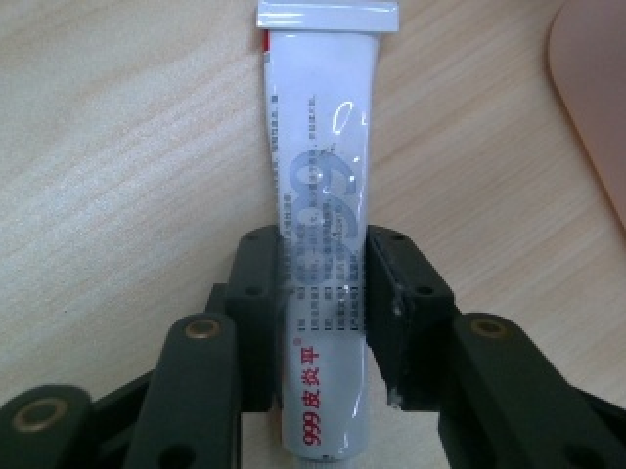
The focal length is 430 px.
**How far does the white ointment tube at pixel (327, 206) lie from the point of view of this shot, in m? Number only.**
0.09

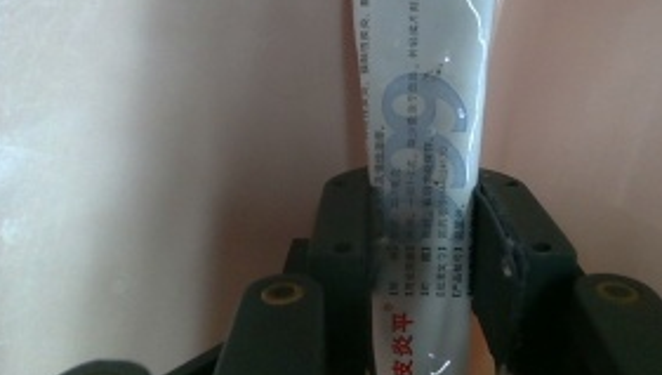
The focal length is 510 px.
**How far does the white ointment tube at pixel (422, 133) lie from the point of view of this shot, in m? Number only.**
0.09

